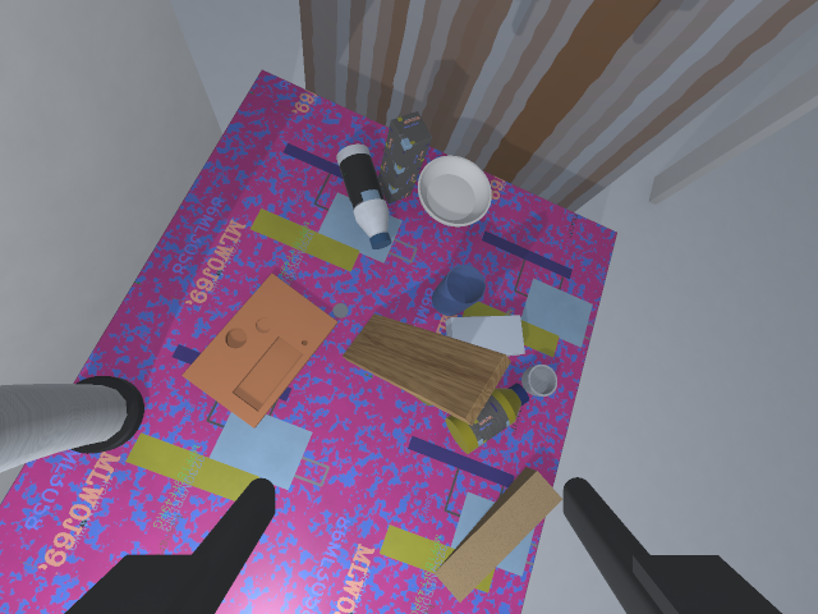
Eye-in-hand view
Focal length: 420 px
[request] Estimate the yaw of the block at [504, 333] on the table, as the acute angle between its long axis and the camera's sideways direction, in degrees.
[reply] roughly 4°
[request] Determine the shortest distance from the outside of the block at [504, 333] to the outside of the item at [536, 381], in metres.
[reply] roughly 0.02m
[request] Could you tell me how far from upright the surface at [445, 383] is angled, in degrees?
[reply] roughly 35°
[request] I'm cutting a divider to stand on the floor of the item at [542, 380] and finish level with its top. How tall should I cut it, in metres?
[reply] roughly 0.02m
